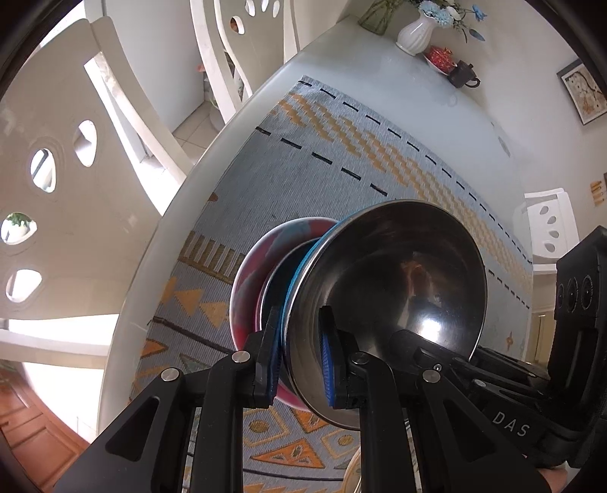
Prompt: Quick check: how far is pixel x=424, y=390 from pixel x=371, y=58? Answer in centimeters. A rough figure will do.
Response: ~59 centimeters

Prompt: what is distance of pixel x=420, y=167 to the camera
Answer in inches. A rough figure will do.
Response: ~12 inches

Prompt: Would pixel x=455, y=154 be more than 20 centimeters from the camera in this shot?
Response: yep

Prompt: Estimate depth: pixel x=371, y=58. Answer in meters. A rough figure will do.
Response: ~0.37 meters

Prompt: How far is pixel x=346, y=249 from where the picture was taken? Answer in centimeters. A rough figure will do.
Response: ~13 centimeters

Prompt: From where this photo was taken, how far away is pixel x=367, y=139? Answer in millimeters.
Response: ~286 millimeters

